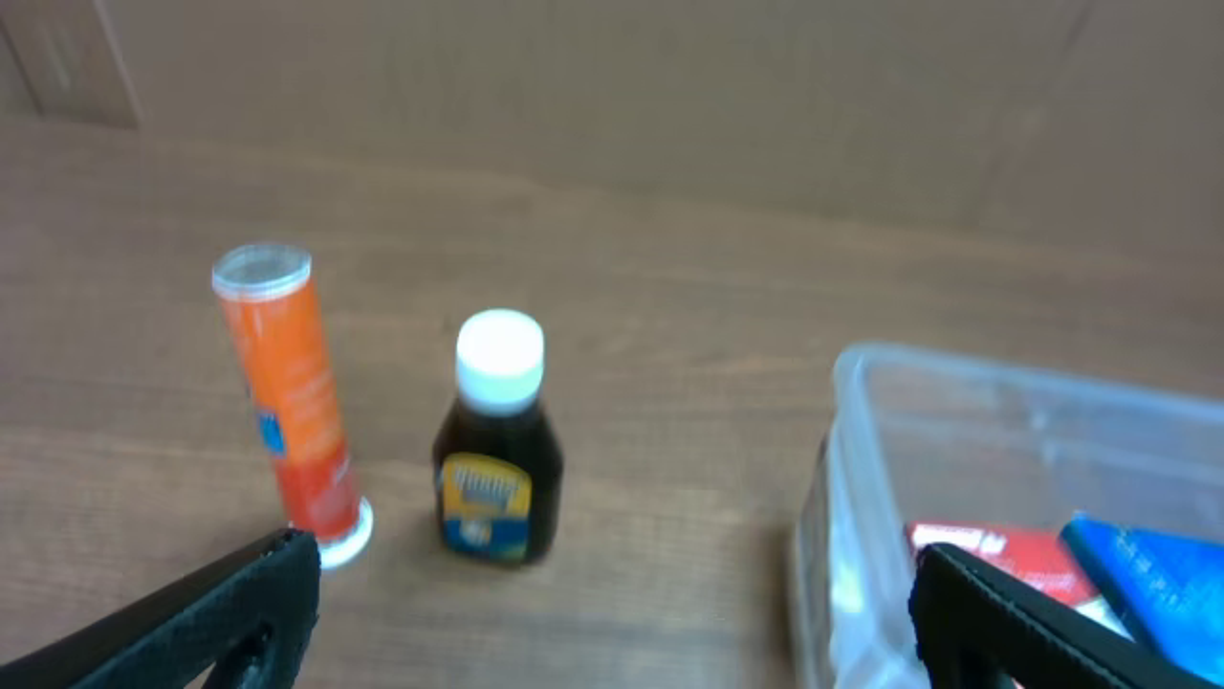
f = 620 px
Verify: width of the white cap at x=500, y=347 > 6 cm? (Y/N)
N

